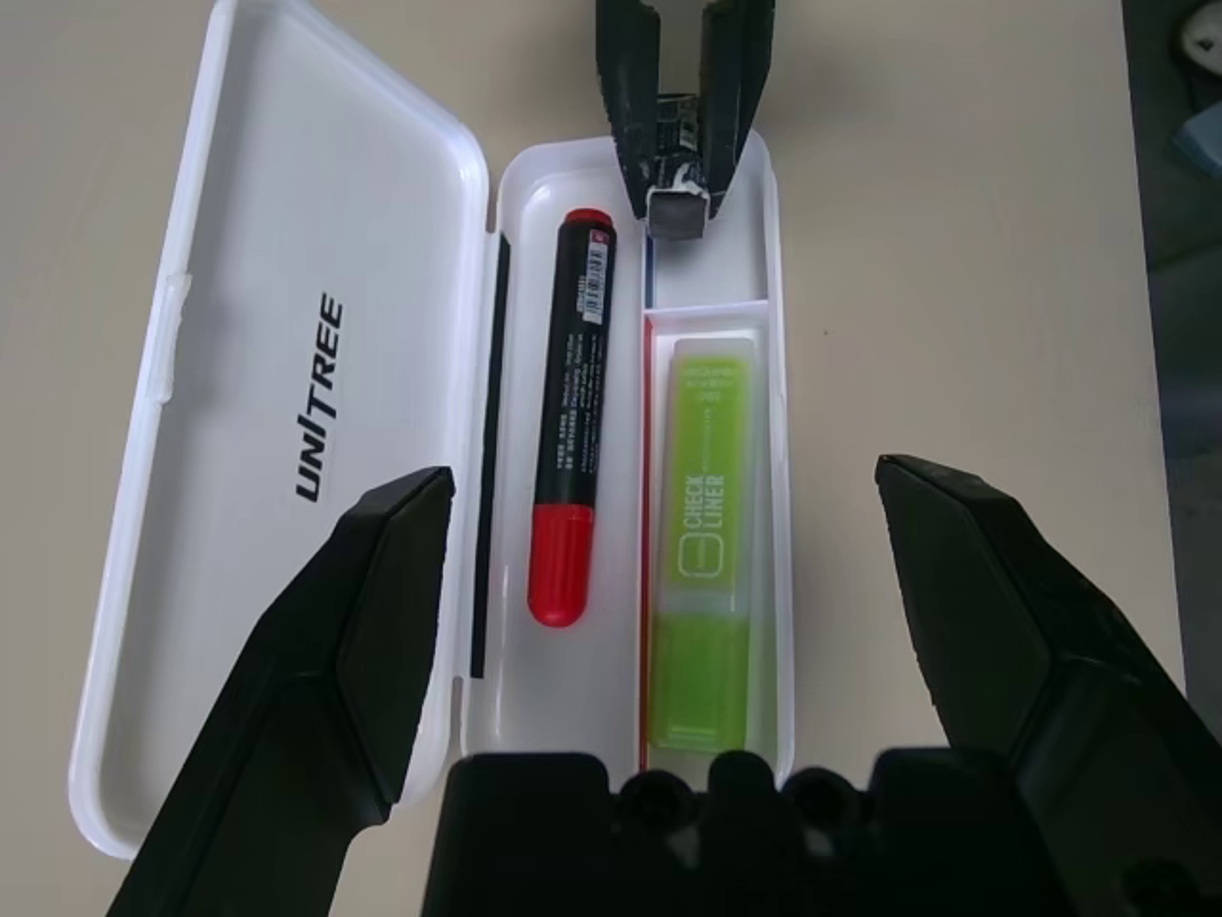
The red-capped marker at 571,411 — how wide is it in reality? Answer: 16mm
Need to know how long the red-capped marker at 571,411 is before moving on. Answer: 126mm
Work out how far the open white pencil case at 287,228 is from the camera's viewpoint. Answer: 186mm
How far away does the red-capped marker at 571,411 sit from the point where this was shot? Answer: 215mm
